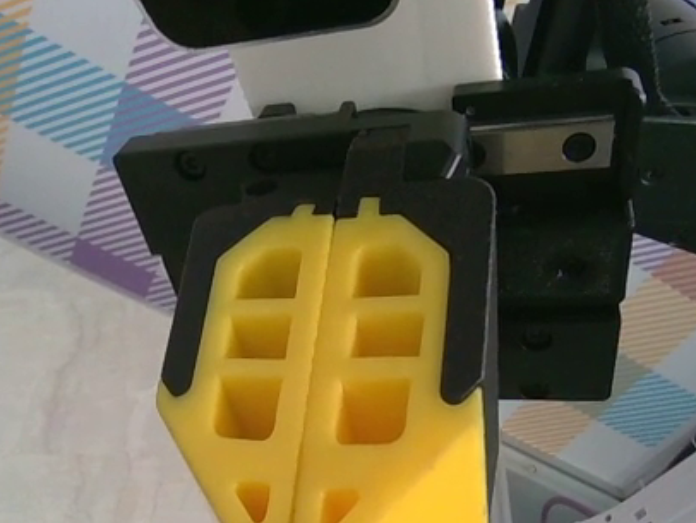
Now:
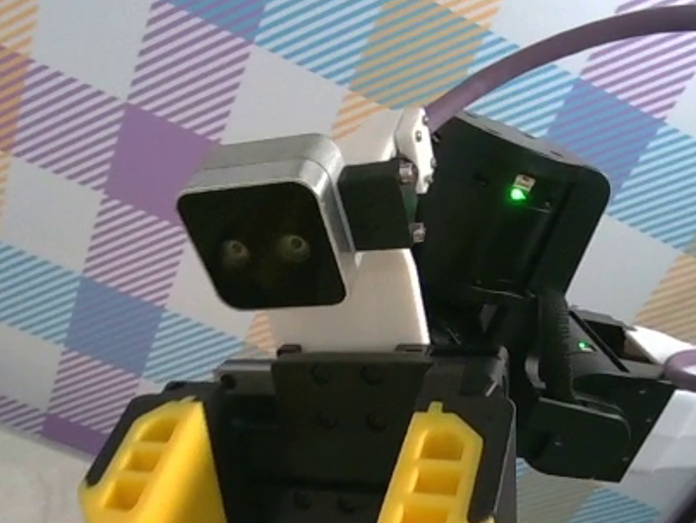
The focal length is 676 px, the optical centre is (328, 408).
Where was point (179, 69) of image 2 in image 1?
out of view
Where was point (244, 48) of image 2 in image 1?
out of view
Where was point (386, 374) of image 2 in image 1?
moved
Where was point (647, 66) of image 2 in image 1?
out of view
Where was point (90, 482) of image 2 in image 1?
moved
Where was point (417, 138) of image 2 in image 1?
out of view
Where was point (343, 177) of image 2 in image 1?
moved
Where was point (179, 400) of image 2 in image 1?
moved
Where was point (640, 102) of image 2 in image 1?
out of view
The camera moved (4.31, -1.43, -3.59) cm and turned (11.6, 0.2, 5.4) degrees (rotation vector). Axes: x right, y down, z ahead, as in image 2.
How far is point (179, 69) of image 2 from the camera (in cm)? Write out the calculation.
In image 1: out of view, so can't triangulate
Depth ≈ 58.0 cm
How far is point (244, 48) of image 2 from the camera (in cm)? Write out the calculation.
In image 1: out of view, so can't triangulate
Depth ≈ 57.0 cm
